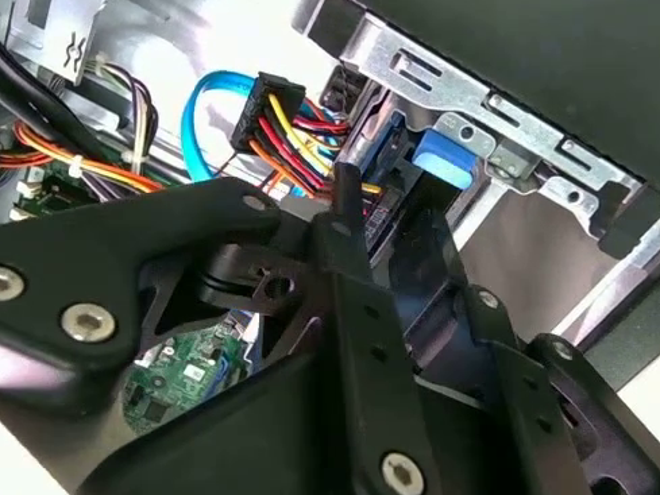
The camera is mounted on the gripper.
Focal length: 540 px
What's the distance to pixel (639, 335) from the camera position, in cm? 14.8
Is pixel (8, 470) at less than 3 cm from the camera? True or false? false
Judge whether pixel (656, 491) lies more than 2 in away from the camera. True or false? true
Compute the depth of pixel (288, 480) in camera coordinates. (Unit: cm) 6.6
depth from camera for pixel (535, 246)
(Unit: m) 0.237
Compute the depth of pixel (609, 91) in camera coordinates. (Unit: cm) 11.8
